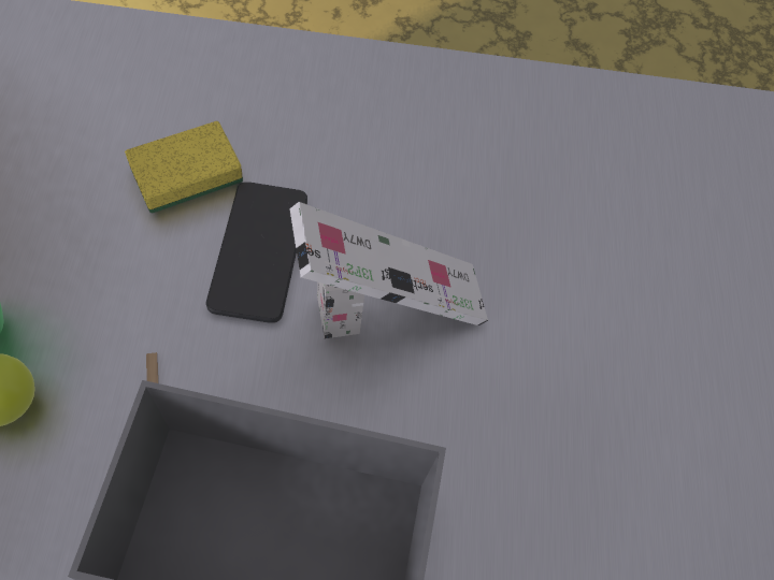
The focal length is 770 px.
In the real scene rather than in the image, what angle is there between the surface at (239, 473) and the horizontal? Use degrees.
Around 0 deg.

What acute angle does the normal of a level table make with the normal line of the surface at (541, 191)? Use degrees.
Around 0 deg.

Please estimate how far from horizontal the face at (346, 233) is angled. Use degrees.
Around 40 deg.

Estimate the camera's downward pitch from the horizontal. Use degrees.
Around 62 deg.

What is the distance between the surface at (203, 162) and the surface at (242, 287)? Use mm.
Around 142 millimetres.

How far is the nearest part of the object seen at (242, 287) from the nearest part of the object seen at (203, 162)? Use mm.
Around 5 millimetres.

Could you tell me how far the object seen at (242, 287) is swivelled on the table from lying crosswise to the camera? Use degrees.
Around 82 deg.

